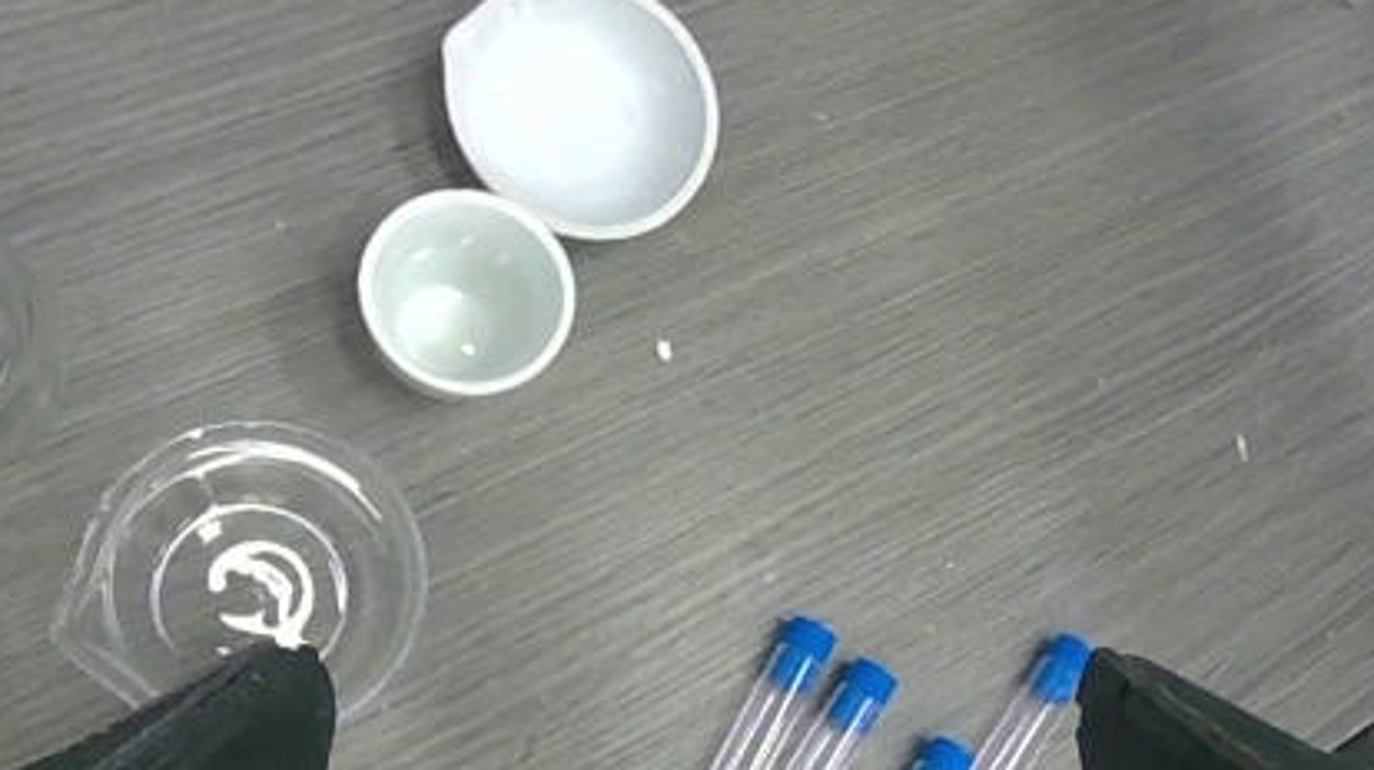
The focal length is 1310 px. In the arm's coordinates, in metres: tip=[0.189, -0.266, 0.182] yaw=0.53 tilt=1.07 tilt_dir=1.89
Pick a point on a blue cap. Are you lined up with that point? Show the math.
Blue cap: pixel (804, 648)
Spot straight below the gripper: (444, 703)
Gap right in the picture ≈ 0.087 m
Gap up in the picture ≈ 0.014 m
Picture right, in the arm's axes = (cos(yaw), sin(yaw)) = (cos(0.53), sin(0.53)) = (0.863, 0.506)
Picture up, in the arm's axes = (-sin(yaw), cos(yaw)) = (-0.506, 0.863)
Move = gap right × picture right + gap up × picture up = 0.087 × (0.863, 0.506) + 0.014 × (-0.506, 0.863) = (0.068, 0.056) m
Goal = tip + move = (0.189, -0.266) + (0.068, 0.056) = (0.257, -0.210) m
Length of the move = √(0.068² + 0.056²) = 0.088 m
Lined up (within 0.02 m)? 0.088 ≥ 0.02, so no
